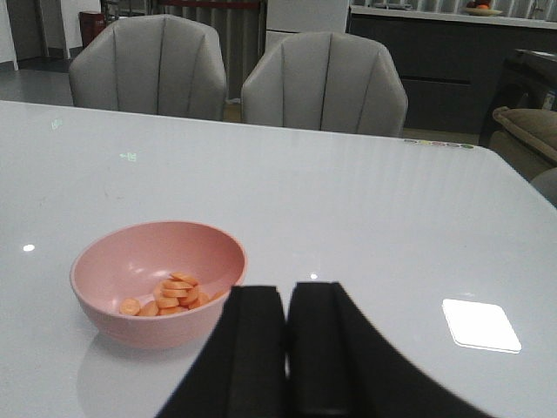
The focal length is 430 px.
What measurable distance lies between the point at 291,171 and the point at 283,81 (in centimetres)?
65.9

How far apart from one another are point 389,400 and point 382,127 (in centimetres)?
121.1

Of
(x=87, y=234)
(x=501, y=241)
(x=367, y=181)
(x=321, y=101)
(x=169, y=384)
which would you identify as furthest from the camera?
(x=321, y=101)

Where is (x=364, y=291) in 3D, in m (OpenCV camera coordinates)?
(0.088, 0.092, 0.427)

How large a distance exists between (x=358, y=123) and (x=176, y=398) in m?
1.264

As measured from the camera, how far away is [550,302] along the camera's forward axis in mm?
433

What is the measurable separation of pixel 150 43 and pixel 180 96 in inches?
7.46

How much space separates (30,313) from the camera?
36.9cm

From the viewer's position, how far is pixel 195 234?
407 millimetres

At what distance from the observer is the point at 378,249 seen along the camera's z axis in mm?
501

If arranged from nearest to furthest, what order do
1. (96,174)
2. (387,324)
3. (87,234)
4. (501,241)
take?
(387,324) → (87,234) → (501,241) → (96,174)

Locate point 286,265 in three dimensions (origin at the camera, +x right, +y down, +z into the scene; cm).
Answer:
(1.1, 7.1, 45.8)

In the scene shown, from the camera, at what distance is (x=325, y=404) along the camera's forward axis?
0.072 metres

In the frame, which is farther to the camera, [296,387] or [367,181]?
[367,181]

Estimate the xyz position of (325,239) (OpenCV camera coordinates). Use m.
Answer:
(0.060, 0.048, 0.512)

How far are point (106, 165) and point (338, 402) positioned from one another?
0.661 meters

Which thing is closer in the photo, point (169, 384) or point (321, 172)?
point (169, 384)

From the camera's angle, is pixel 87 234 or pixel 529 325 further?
pixel 87 234

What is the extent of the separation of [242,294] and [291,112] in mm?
1239

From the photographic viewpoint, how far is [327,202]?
0.604 metres

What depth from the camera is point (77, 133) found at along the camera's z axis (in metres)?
0.794

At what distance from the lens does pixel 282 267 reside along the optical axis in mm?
453

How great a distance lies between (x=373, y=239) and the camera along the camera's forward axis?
0.521 metres
